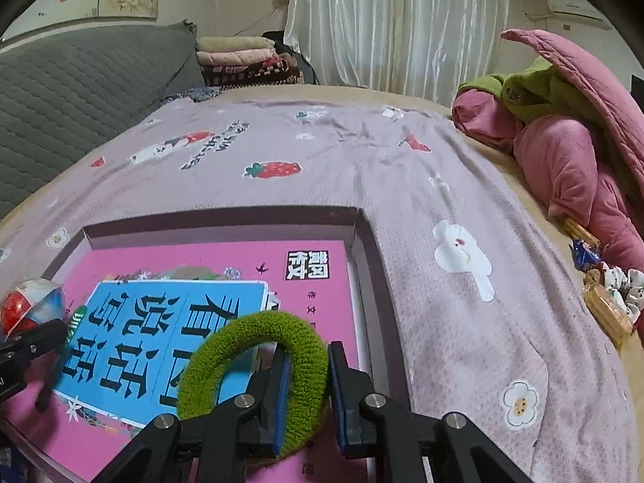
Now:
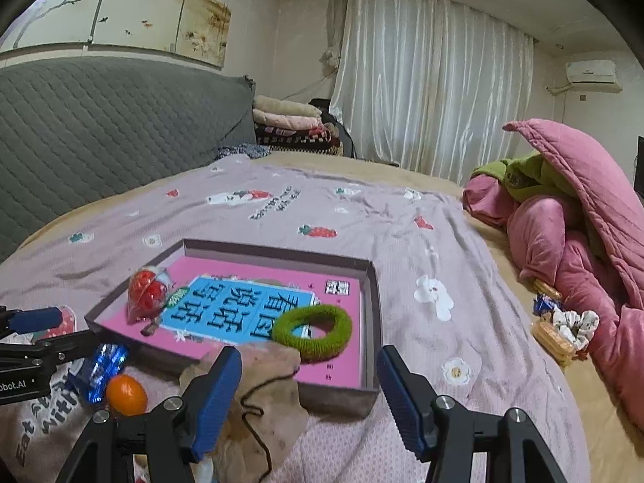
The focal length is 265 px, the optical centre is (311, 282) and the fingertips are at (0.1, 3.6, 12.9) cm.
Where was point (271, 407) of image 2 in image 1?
out of view
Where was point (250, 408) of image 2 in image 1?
out of view
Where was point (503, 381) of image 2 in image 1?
[573, 401]
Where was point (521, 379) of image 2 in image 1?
[591, 391]
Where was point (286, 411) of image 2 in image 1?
out of view
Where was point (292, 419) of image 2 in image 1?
out of view
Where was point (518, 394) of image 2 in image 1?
[589, 416]
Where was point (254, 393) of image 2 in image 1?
out of view
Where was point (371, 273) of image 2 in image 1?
[363, 226]
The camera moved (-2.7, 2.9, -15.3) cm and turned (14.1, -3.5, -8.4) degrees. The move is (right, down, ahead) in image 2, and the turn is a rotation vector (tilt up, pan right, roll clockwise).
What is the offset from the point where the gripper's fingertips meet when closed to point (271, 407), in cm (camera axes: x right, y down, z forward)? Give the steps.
Match in image 1: out of view, so can't triangulate
Depth by eye ≈ 13.4 cm
Right of the camera ≈ -2.2 cm
Down from the camera ≈ 6.9 cm
Offset = (right, down, depth) - fingertips = (-2.2, 6.9, 13.4) - (0.1, 3.6, 12.9) = (-2.3, 3.3, 0.5) cm
Between the fingers? no
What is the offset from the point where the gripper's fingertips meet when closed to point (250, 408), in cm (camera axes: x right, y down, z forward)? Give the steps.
Match in image 1: out of view, so can't triangulate
Depth by eye ≈ 12.8 cm
Right of the camera ≈ -3.3 cm
Down from the camera ≈ 6.8 cm
Offset = (right, down, depth) - fingertips = (-3.3, 6.8, 12.8) - (0.1, 3.6, 12.9) = (-3.4, 3.2, -0.1) cm
Between the fingers? no
